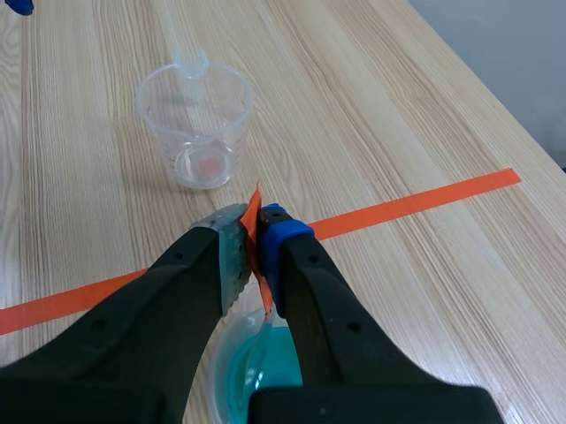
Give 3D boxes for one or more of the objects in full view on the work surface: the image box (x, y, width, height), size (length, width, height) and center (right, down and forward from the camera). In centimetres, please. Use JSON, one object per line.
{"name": "clear plastic cup", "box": [136, 62, 117, 127], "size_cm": [11.5, 9.2, 8.3], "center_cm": [-7.7, -8.7, 33.0]}

